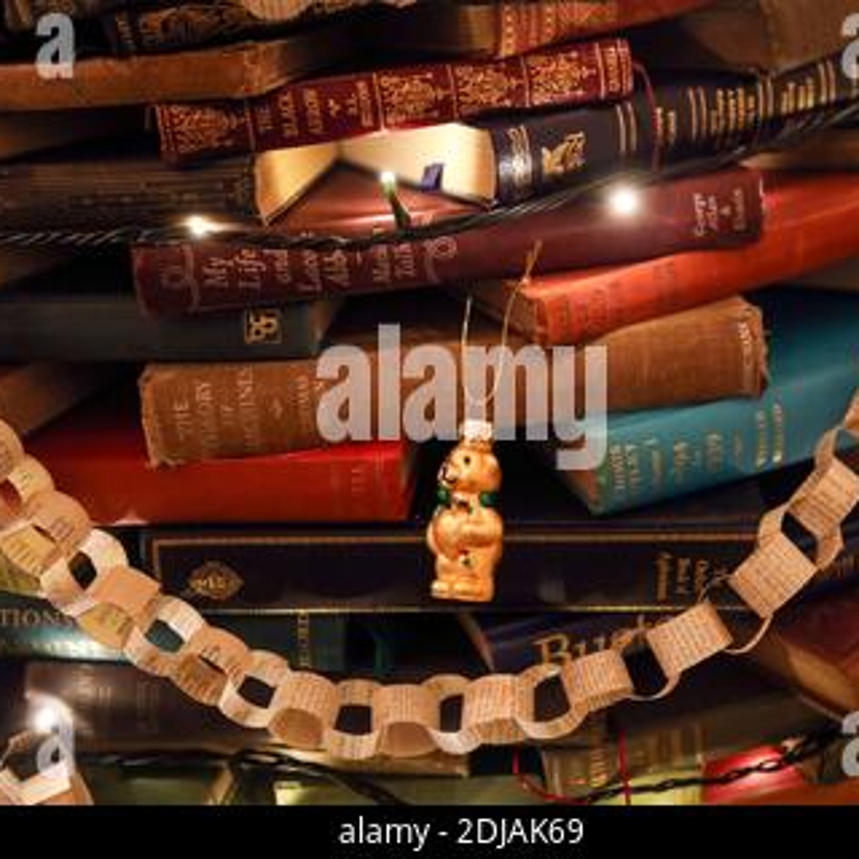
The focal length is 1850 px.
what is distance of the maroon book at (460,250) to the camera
Approximately 25 inches.
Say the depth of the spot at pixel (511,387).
Approximately 26 inches.
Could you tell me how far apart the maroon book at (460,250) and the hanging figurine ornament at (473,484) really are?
Approximately 3 inches.
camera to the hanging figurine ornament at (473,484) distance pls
Approximately 25 inches.
